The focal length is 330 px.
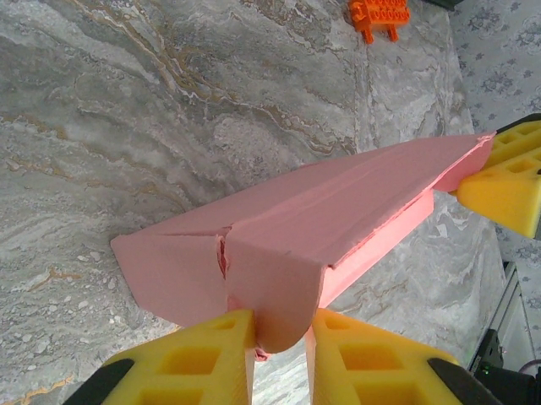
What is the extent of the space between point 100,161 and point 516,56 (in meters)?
0.67

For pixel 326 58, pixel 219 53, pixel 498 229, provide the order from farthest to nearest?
pixel 498 229, pixel 326 58, pixel 219 53

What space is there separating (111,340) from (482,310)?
569mm

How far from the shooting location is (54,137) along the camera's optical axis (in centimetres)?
16.1

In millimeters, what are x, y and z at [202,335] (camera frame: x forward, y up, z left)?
(73, -29, 16)

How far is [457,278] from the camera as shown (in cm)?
48.0

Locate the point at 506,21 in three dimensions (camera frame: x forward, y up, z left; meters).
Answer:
(0.553, 0.307, -0.391)

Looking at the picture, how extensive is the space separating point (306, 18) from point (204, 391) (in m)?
0.32

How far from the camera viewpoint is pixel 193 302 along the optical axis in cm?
13.5

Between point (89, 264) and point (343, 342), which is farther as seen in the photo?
point (89, 264)

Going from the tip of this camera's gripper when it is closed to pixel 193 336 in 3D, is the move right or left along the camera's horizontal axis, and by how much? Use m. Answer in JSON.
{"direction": "left", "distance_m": 0.019}

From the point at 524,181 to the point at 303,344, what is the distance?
0.19 metres

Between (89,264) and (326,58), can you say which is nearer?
(89,264)

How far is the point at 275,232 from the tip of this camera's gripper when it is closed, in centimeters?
2.8

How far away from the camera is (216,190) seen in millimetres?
220

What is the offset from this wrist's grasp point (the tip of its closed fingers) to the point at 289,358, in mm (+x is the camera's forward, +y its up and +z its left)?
(157, -83, -10)

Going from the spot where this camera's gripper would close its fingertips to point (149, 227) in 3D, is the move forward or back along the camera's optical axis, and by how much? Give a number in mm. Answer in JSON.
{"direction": "forward", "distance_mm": 85}

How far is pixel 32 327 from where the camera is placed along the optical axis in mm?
148

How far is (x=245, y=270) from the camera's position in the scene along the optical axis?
3.97 inches

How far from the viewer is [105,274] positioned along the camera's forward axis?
17.0 cm

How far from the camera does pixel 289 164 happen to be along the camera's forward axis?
10.55 inches

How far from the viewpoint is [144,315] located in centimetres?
18.2

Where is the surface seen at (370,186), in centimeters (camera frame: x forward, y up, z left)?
(13.7, 0.7, -4.0)

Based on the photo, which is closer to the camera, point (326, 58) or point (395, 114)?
point (326, 58)

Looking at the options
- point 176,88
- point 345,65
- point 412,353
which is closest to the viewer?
point 412,353

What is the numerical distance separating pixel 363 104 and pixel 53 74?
28.2 cm

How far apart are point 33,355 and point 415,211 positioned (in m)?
0.20
